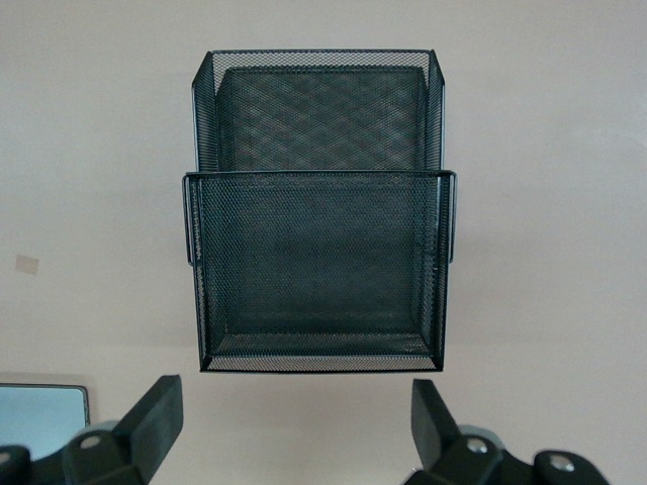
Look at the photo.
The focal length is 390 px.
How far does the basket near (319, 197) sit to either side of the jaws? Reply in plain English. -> Compared with the fingertips, the basket near (319, 197) sits off to the side by 6 mm to the right.
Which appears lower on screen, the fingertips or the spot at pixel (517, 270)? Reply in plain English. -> In the frame, the fingertips appear lower than the spot at pixel (517, 270).
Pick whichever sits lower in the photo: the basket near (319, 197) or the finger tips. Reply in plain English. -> In the photo, the finger tips appear lower than the basket near (319, 197).
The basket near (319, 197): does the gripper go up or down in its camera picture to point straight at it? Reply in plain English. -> As shown by the wrist cam, the gripper reaches the basket near (319, 197) in aim by moving up.
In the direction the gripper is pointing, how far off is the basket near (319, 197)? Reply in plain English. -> The forward distance from the fingertips along the gripper's axis to the basket near (319, 197) is 362 mm.
